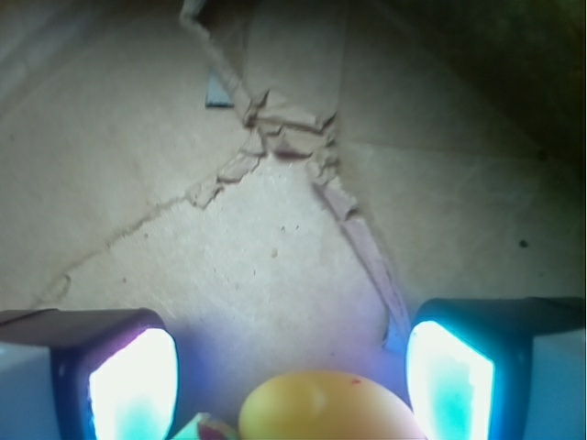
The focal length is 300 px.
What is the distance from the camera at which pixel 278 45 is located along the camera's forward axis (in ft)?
0.294

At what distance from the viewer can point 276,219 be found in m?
0.077

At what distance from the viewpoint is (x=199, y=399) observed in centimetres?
6.8

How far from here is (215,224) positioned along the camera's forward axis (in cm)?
7.8

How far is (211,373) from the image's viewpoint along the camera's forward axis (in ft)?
0.226

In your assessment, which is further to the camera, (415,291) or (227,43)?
(227,43)

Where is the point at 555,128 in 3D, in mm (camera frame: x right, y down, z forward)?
(74, -25, 73)

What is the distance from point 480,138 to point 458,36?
0.032 metres

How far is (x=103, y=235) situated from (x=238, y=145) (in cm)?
4.3

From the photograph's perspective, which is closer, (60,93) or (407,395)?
(407,395)

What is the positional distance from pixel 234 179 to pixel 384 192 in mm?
39

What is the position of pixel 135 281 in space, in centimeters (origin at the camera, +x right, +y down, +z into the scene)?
(-3.6, 1.5, 7.5)

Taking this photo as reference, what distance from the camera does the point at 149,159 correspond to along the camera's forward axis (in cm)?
8.4

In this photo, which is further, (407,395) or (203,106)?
(203,106)

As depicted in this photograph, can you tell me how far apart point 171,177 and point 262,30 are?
5.4 cm

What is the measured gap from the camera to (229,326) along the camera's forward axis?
0.233 feet

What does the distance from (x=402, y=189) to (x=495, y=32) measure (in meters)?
0.054

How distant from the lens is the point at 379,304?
0.070 meters

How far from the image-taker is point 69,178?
0.084m

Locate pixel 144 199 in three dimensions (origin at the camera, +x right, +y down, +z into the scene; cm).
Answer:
(-3.6, -0.7, 8.1)
